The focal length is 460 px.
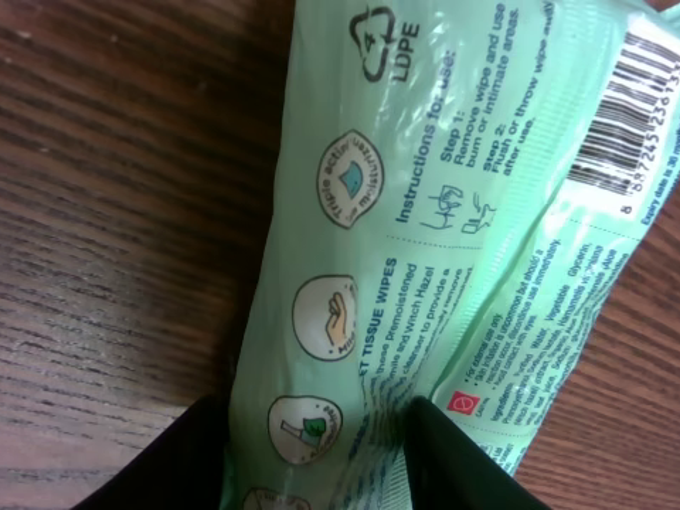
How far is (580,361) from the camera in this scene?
0.120 m

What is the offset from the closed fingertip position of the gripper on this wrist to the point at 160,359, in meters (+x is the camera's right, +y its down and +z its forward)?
(-0.033, -0.013, 0.000)

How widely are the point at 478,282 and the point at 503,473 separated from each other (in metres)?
0.029

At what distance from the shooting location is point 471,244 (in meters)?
0.073

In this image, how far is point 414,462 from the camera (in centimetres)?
8.7

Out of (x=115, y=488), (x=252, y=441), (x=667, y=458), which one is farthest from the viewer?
(x=667, y=458)

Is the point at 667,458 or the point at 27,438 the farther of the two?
the point at 667,458

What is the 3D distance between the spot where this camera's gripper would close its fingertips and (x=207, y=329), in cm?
3.0

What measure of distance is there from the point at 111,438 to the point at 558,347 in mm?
94

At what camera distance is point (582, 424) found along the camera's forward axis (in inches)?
5.04

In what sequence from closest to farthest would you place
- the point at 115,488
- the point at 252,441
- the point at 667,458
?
the point at 115,488
the point at 252,441
the point at 667,458

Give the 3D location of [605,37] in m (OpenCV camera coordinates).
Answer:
(0.039, -0.032, 0.068)

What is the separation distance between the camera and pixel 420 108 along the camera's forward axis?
6.3 centimetres

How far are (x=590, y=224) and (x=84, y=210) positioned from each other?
0.292ft

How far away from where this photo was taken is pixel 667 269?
11.7 centimetres

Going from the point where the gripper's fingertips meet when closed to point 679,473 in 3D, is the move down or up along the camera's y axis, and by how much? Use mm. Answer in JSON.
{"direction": "down", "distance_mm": 32}

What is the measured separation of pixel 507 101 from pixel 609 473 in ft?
0.409

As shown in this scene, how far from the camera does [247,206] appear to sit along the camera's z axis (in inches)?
3.50

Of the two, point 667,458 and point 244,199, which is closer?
point 244,199

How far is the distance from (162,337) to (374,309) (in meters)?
0.048

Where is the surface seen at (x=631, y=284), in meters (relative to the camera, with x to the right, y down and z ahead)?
(0.072, 0.007, 0.116)

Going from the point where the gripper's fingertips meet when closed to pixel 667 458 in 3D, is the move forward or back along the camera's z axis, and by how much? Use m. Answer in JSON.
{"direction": "forward", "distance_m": 0.046}

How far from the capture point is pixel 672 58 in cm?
7.2

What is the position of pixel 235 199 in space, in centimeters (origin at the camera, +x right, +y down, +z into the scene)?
(-2.0, -1.1, 8.8)

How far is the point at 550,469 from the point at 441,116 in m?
0.113

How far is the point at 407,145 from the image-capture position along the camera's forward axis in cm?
6.5
